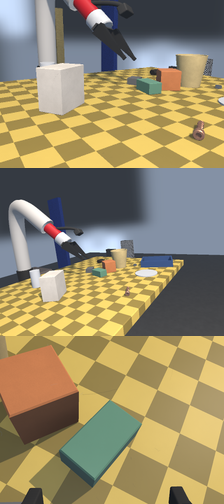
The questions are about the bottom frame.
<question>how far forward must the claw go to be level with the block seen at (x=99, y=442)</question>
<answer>Around 7.2cm to go.</answer>
